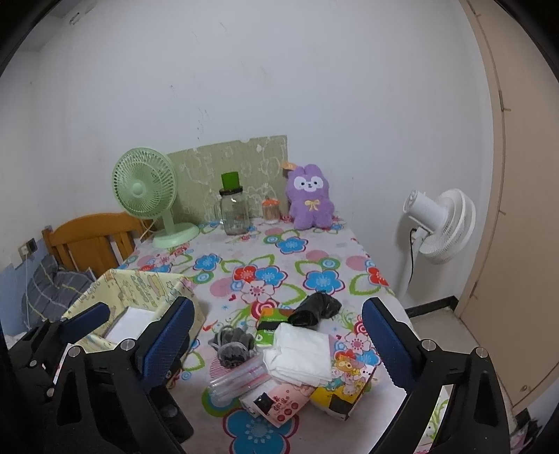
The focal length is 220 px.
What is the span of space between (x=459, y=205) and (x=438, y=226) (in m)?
0.110

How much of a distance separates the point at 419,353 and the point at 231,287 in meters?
0.399

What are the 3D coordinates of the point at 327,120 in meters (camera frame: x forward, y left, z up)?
(0.641, -0.170, 0.407)

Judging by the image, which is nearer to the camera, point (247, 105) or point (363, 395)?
point (363, 395)

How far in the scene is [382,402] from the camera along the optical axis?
0.179m

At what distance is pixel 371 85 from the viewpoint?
0.570m

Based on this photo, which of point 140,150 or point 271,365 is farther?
point 140,150

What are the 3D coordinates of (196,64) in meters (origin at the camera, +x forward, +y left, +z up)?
(0.528, 0.286, 0.616)

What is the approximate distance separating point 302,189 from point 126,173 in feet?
1.723

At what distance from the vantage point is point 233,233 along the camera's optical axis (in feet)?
2.160

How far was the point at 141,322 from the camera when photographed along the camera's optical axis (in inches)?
12.70

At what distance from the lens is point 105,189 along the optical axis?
707 mm

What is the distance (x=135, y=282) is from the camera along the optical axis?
1.068 feet

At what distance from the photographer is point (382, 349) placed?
0.263ft

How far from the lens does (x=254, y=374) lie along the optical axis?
0.221 meters

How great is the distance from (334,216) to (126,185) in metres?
0.668

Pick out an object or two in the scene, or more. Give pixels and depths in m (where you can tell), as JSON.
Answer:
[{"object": "yellow cartoon box", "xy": [349, 380], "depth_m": 0.199}, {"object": "purple plush", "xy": [309, 197], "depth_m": 0.632}, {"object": "pink tissue pack", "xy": [280, 401], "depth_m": 0.190}, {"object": "white fan", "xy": [440, 227], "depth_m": 0.591}, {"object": "clear tube", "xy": [238, 378]}]

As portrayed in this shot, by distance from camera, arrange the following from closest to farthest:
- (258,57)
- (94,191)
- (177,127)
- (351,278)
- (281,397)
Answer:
(281,397) < (351,278) < (258,57) < (177,127) < (94,191)
